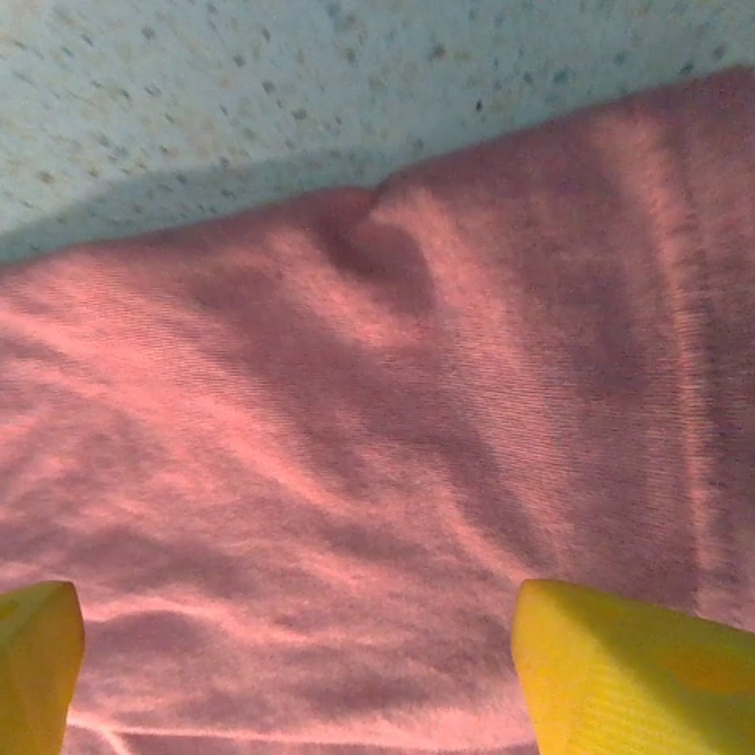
How far is the cloth at pixel [301, 427] from the end effector fingertips?
1) 29 millimetres 2) 61 millimetres
=> 2
